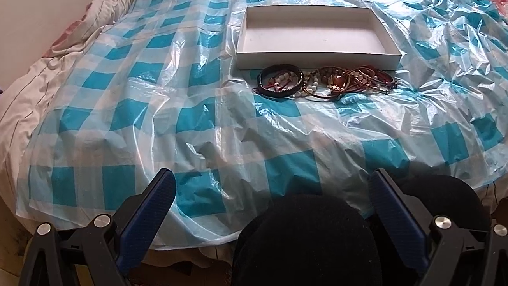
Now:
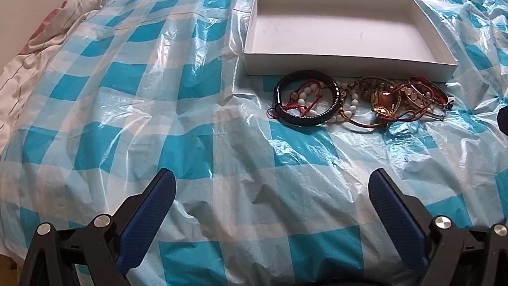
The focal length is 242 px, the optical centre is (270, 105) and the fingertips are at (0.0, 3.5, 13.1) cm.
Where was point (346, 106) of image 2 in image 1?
[308, 86]
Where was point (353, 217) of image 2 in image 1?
[308, 144]
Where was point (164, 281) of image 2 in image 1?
[176, 205]
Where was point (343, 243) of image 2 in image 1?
[304, 163]
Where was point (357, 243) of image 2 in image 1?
[313, 162]
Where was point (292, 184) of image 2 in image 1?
[267, 126]
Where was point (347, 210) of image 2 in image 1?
[303, 140]
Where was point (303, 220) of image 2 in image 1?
[274, 147]
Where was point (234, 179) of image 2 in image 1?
[229, 128]
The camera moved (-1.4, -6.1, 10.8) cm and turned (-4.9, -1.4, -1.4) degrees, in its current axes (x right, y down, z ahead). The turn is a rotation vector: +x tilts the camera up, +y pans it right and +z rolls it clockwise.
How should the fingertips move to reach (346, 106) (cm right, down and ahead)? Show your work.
Same point in image 1: (308, 86)
Lens distortion: small
Without the rotation = (308, 86) rotated by (4.9, 1.4, 1.4) degrees = (315, 66)
Shift in y = 66 - 106 = -40 px
Pixels from centre = 66 - 105 = -39 px
Depth = (focal length · move down - pixels from centre · move ahead) / shift = (242 · (-6.1) - (-39) · 10.8) / (-40) = (-1476.2 - (-421.2)) / (-40) = -1055 / (-40) = 26.4 cm
Right of the camera ≈ 8.6 cm
Down from the camera ≈ 0.1 cm
Offset = (right, down, depth) - fingertips = (8.6, 0.1, 26.4) - (0.0, 3.5, 13.1) = (8.6, -3.4, 13.3) cm
Would the fingertips close on that exact spot? no
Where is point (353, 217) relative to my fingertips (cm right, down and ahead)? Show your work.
Same point in image 1: (308, 144)
Lens distortion: too large to triangulate
Estimated depth ≈ 16.1 cm
Right of the camera ≈ 6.3 cm
Down from the camera ≈ 8.5 cm
Offset = (right, down, depth) - fingertips = (6.3, 8.5, 16.1) - (0.0, 3.5, 13.1) = (6.3, 5.0, 3.0) cm
Would the fingertips close on that exact spot? no
